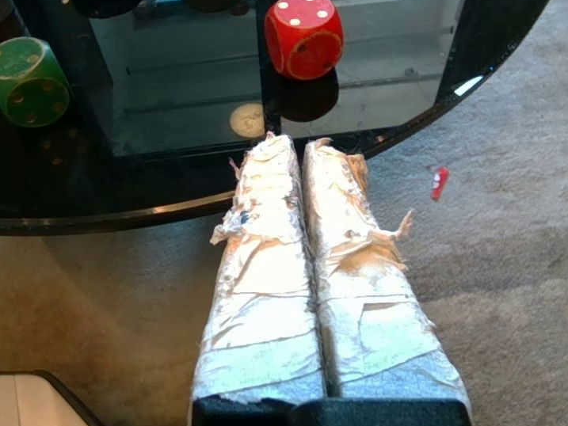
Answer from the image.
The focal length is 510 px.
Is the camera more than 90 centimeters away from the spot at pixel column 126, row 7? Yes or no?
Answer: no
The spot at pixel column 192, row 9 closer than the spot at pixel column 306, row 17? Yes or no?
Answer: no
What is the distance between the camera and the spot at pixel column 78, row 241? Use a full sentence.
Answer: The z-distance from the camera to the spot at pixel column 78, row 241 is 81 centimeters.
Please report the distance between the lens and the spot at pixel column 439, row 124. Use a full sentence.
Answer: Relative to the camera, the spot at pixel column 439, row 124 sits at a depth of 93 centimeters.
